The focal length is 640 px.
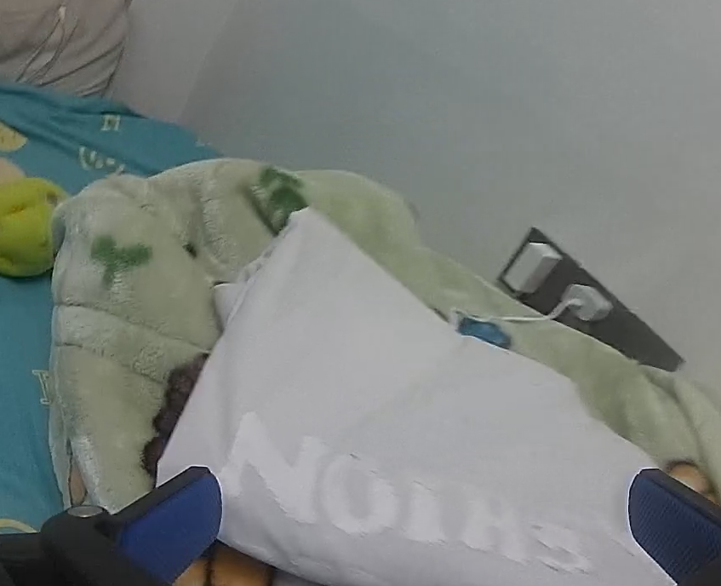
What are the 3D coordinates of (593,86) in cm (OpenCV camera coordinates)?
(28.7, -26.3, 73.2)

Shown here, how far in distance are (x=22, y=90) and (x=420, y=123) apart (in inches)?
26.19

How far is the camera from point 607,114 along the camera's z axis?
721 millimetres

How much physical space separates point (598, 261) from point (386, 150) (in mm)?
400

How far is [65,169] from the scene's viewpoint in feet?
2.735

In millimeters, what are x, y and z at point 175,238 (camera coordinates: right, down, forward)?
(-115, -35, 384)

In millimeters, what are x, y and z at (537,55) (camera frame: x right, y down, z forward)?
(232, -322, 792)

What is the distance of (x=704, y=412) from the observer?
47.2 cm

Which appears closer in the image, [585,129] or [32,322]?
[32,322]

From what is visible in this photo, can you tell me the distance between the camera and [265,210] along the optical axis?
1.502ft

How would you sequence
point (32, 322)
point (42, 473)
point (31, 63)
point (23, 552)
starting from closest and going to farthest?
point (23, 552) → point (42, 473) → point (32, 322) → point (31, 63)

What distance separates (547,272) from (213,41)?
1.037m

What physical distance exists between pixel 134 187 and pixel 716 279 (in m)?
0.585

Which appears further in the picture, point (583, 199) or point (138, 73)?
point (138, 73)

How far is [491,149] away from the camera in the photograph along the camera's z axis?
33.19 inches

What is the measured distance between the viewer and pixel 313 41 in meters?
1.127

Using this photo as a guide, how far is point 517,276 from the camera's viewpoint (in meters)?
0.741

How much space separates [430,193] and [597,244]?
27.6 cm

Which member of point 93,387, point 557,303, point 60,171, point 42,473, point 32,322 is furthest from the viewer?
point 60,171

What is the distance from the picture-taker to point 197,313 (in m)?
0.362

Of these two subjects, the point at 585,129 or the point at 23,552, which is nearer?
the point at 23,552

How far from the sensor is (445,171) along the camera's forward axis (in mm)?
901

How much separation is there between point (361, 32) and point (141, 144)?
0.420m
